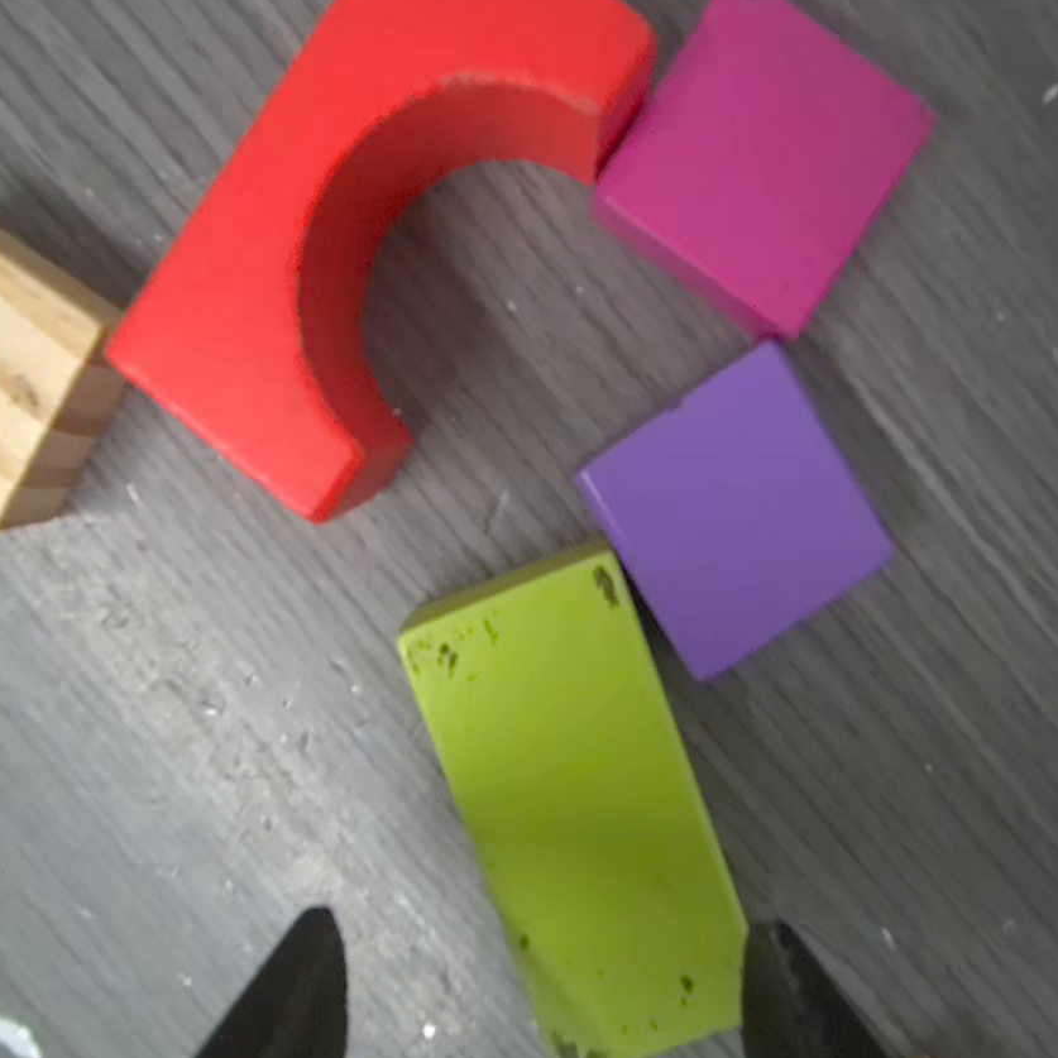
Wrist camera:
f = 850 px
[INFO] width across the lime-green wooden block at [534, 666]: 1 in
